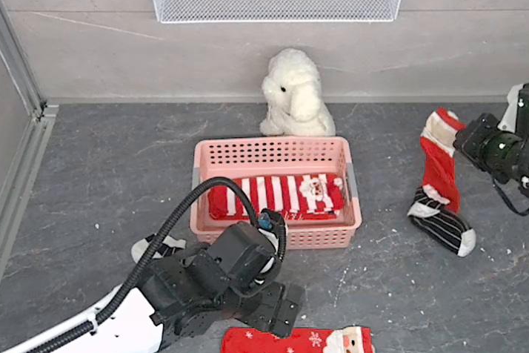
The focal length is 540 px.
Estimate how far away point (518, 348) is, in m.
0.881
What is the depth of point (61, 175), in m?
1.111
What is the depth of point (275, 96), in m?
1.017
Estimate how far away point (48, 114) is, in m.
1.257
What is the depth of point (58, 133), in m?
1.182
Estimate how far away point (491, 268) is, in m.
0.969
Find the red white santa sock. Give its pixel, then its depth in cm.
(289, 194), 102.2 cm
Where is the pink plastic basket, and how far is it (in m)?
(213, 156), 1.077 m
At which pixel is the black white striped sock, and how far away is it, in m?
(141, 248), 0.985 m
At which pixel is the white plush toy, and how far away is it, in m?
(291, 86), 0.983 m
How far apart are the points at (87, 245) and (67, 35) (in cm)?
44.5
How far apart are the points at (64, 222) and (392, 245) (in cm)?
62.4
